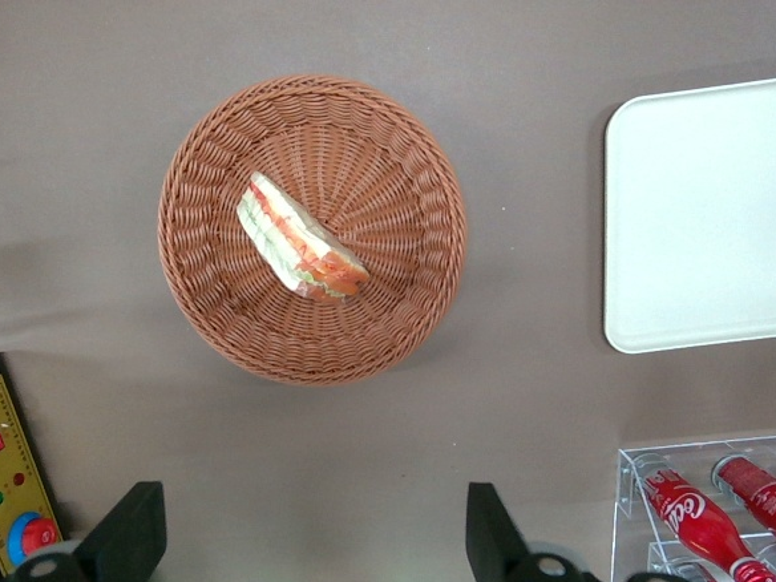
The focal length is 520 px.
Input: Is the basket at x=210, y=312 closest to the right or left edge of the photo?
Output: left
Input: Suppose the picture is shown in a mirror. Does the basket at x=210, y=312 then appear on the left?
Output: no
